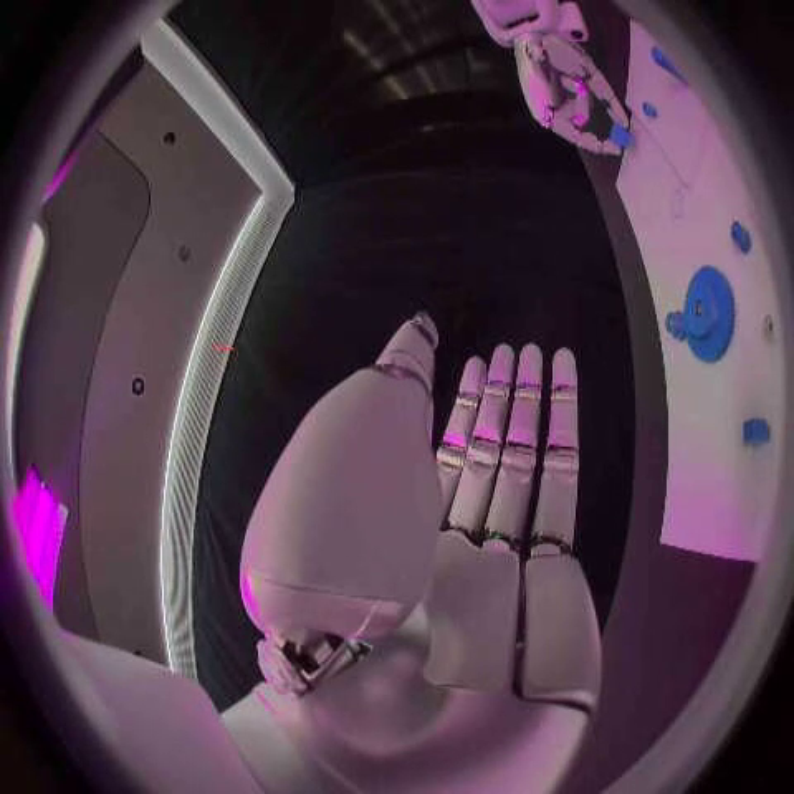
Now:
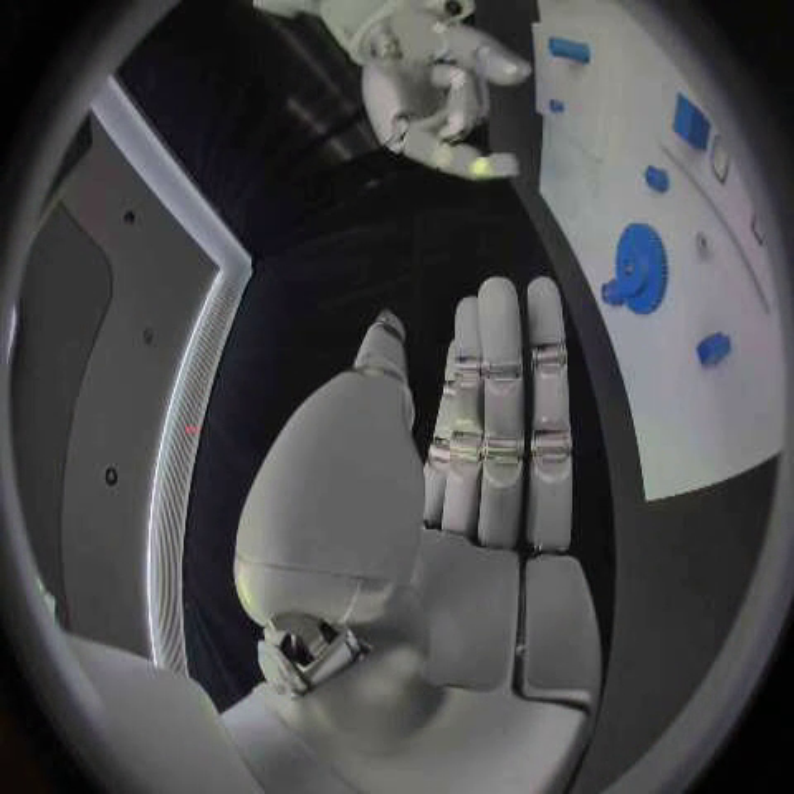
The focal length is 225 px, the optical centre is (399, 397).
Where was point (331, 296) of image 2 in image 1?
[375, 236]
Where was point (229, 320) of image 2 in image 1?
[267, 245]
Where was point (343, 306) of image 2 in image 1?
[387, 248]
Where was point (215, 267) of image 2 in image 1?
[257, 190]
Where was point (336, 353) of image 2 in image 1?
[375, 294]
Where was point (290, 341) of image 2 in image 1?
[328, 274]
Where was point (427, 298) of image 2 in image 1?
[475, 258]
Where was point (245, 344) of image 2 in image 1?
[282, 271]
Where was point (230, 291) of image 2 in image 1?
[271, 215]
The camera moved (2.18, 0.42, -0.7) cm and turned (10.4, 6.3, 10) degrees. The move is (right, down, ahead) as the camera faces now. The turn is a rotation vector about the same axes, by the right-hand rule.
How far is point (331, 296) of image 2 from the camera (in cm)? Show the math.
Match in image 1: (375, 236)
Lens distortion: too large to triangulate
Depth ≈ 97.8 cm
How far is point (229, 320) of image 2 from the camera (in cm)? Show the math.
Match in image 1: (267, 245)
Lens distortion: too large to triangulate
Depth ≈ 126.0 cm
